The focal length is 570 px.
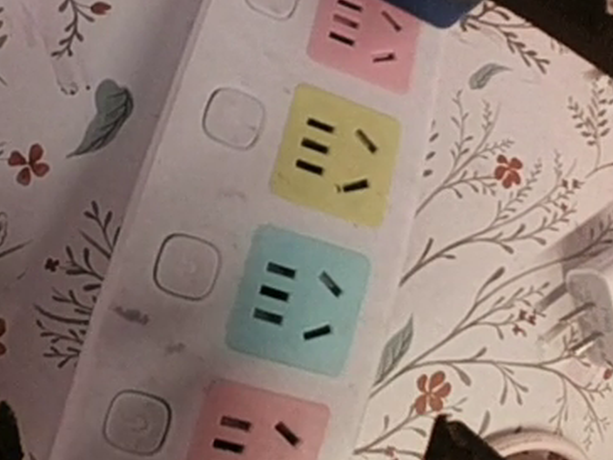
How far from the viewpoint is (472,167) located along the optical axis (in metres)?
0.209

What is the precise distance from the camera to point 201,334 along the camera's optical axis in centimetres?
14.0

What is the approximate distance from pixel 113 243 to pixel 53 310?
0.090 ft

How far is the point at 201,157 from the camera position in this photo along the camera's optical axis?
0.476 feet

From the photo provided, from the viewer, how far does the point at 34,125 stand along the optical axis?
0.160m

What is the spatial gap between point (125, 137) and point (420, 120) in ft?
0.295

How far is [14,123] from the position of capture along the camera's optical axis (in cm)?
15.8

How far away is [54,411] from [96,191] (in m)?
0.068

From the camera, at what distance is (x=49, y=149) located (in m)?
0.161

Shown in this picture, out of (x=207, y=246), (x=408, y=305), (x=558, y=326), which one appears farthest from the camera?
(x=558, y=326)

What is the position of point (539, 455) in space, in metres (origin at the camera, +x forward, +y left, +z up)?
(0.205, -0.093, -0.089)

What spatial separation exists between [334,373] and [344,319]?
0.015 metres

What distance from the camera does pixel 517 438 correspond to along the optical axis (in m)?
0.198

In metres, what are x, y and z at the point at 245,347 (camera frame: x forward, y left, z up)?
(0.143, 0.015, -0.030)

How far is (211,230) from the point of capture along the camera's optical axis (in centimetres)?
14.4

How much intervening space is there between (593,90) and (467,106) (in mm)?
77

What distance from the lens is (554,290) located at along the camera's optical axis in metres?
0.216

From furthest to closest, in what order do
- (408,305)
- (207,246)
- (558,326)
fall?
(558,326) > (408,305) > (207,246)

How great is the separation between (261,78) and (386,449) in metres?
0.127

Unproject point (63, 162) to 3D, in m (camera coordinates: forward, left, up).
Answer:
(0.162, 0.073, 0.020)

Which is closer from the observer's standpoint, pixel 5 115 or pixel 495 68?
pixel 5 115

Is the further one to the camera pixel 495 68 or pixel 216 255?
pixel 495 68

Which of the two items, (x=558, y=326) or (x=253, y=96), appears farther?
(x=558, y=326)
